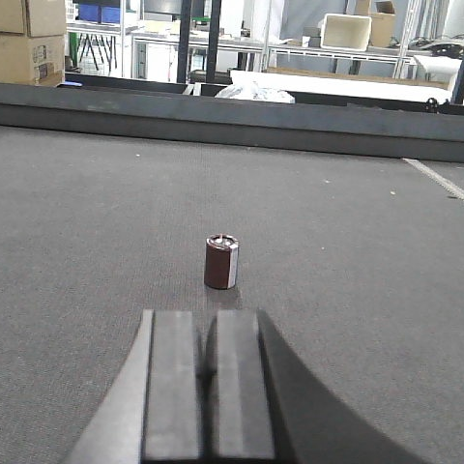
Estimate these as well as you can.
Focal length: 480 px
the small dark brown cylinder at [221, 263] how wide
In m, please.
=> 0.028 m.
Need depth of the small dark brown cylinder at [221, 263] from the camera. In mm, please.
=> 411 mm.
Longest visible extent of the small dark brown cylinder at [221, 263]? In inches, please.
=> 1.9 in.
